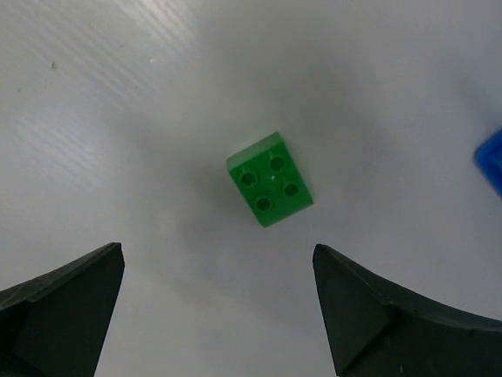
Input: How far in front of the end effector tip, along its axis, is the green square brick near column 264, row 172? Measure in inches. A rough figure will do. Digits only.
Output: 2
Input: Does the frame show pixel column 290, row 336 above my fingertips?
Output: no
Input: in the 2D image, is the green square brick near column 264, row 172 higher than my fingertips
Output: yes
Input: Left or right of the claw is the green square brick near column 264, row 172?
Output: right
